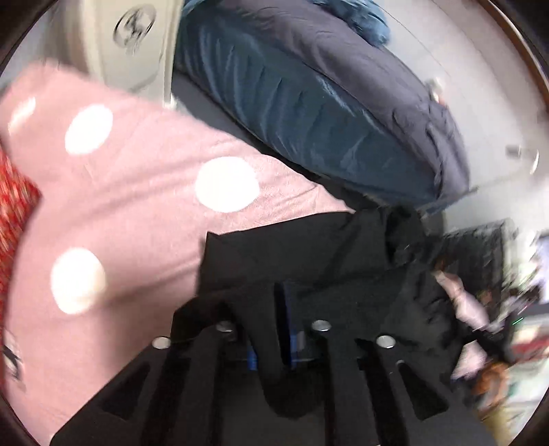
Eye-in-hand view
- I wonder if point x=177, y=361 is further away from the camera than point x=340, y=236.
- No.
- Let me know the depth of point x=243, y=358. Roughly is fine. Answer in a sentence.
- From where the picture was taken, point x=243, y=358 is about 7 centimetres away.
- How do point x=103, y=163 and point x=361, y=375 compare, which is closer to the camera? Answer in a sentence.
- From the camera's viewpoint, the closer of point x=103, y=163 and point x=361, y=375 is point x=361, y=375.
- I'd like the distance from the camera to point x=350, y=72. Roughly is fine. Answer in a sentence.
- The camera sees point x=350, y=72 at a depth of 47 centimetres.
- Depth to point x=378, y=76, please. Roughly is fine. Answer in a sentence.
- In camera coordinates, point x=378, y=76 has a depth of 49 centimetres.
- how far is it point x=103, y=163 to point x=350, y=72
Roughly is fine. Answer in a sentence.
- distance from point x=103, y=163 to point x=350, y=72 is roughly 65 centimetres
- What's the distance between point x=243, y=358 and point x=361, y=375? Roughly is fine. Answer in a sentence.
- The actual distance between point x=243, y=358 and point x=361, y=375 is close to 4 centimetres.
